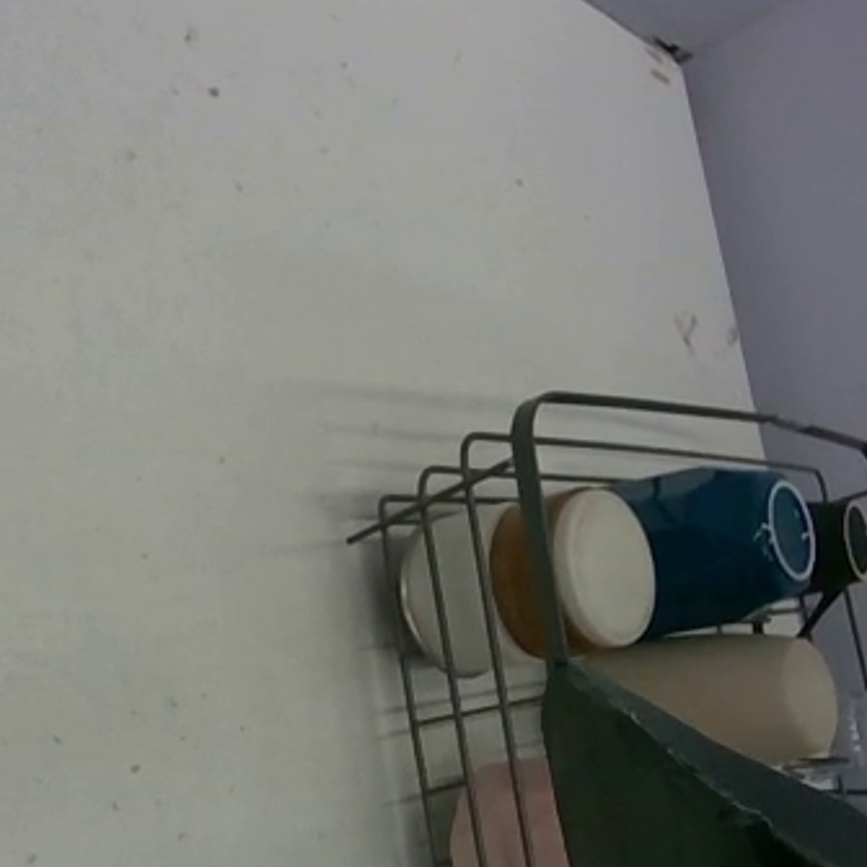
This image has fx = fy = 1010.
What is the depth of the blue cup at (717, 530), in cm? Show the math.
True span ≈ 7.2 cm
Opposite edges: (704, 469), (737, 618)
Apparent span = √((737 − 704)² + (618 − 469)²) = 153 px
Distance from the camera = focal length × true span / apparent span = 1010 × 7.2 / 153 = 47.5 cm
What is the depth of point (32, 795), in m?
0.34
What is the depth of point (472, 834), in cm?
43.0
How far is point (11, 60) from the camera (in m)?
0.40
